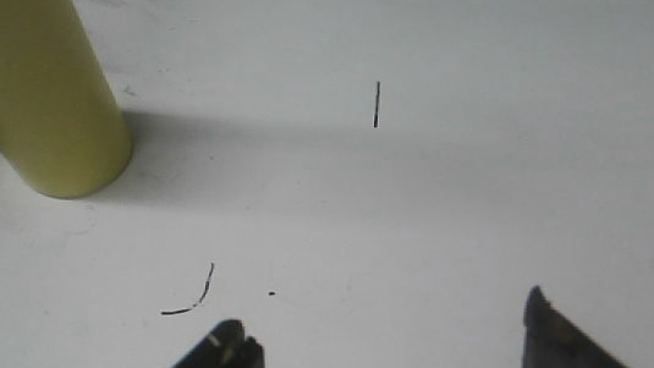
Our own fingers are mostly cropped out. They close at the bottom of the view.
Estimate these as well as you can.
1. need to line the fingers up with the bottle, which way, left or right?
Left
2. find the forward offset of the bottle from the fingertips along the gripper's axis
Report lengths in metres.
0.188 m
